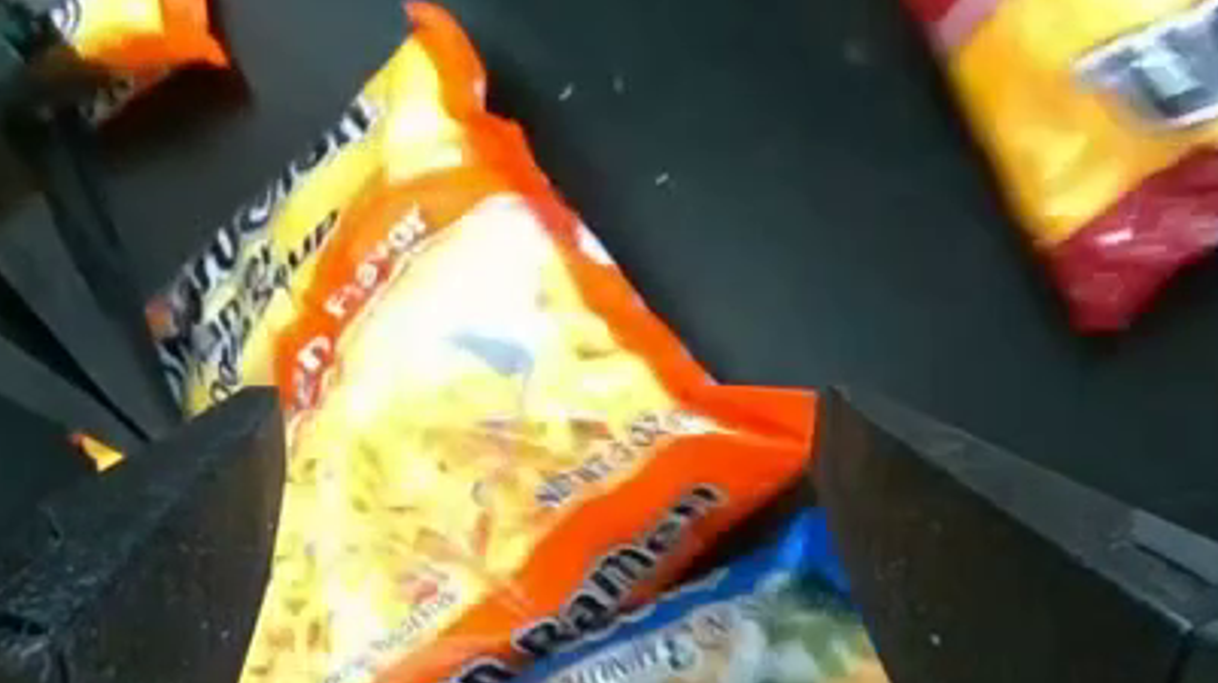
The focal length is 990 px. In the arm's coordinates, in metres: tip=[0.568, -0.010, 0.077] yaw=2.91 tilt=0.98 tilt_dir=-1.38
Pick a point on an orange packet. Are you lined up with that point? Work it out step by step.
Orange packet: pixel (487, 387)
Going straight down, the gripper lands at: (692, 510)
Error right in the picture ≈ -0.028 m
Error up in the picture ≈ 0.021 m
Picture right, in the arm's axes = (cos(yaw), sin(yaw)) = (cos(2.91), sin(2.91)) = (-0.973, 0.230)
Picture up, in the arm's axes = (-sin(yaw), cos(yaw)) = (-0.230, -0.973)
Move = error right · picture right + error up · picture up = -0.028 · (-0.973, 0.230) + 0.021 · (-0.230, -0.973) = (0.022, -0.027) m
Goal = tip + move = (0.568, -0.010) + (0.022, -0.027) = (0.590, -0.037) m
Distance to move = √(0.022² + (-0.027)²) = 0.035 m
Lined up (within 0.02 m)? 0.035 ≥ 0.02, so no
